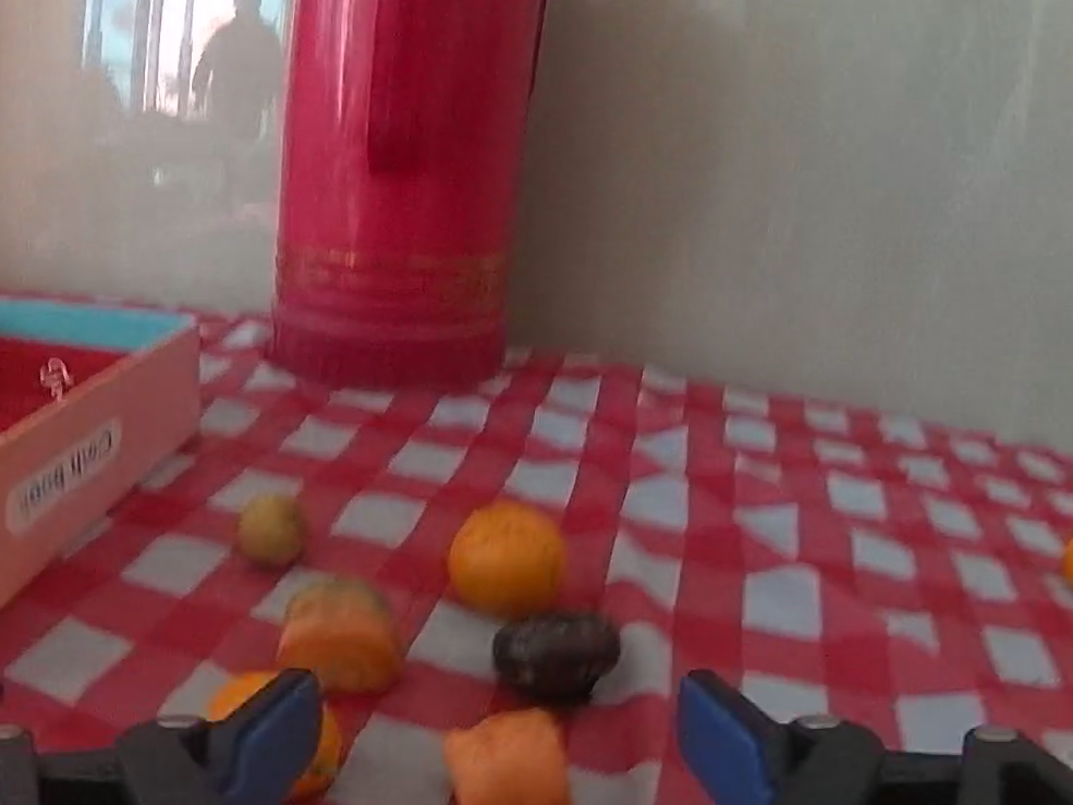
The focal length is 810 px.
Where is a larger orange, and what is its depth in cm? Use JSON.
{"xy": [508, 560], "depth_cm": 25.8}
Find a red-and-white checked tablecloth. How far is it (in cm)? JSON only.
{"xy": [1014, 625], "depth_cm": 29.1}
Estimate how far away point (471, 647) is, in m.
0.25
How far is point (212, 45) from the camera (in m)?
0.53
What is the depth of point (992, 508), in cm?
39.7
